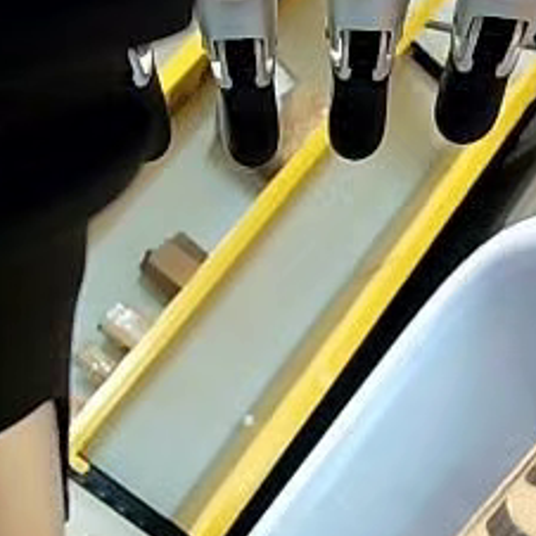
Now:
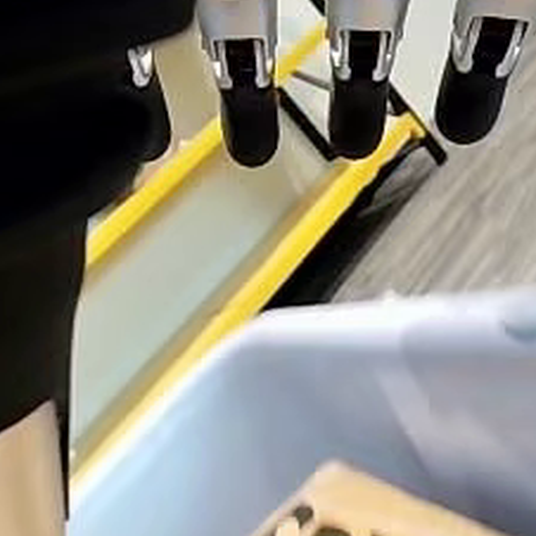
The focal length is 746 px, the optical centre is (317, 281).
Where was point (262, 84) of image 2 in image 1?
on the gripper
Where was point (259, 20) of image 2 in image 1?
on the gripper
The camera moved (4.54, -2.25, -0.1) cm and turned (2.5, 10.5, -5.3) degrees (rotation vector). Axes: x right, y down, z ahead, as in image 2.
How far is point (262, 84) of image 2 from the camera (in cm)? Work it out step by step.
Match in image 1: it moves with the camera, so can't triangulate
Depth ≈ 17.1 cm
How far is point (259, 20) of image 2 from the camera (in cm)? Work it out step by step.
Match in image 1: it moves with the camera, so can't triangulate
Depth ≈ 15.7 cm
